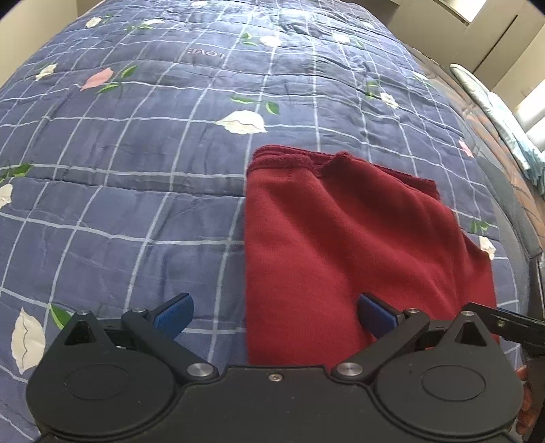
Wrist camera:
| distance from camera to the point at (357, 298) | 14.3 cm |
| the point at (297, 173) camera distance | 17.7 cm |
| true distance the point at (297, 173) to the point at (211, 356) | 14.3 cm |
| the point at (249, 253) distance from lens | 15.2 cm |
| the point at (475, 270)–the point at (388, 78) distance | 38.8 cm |
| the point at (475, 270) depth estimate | 19.9 cm |
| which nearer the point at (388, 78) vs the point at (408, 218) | the point at (408, 218) |
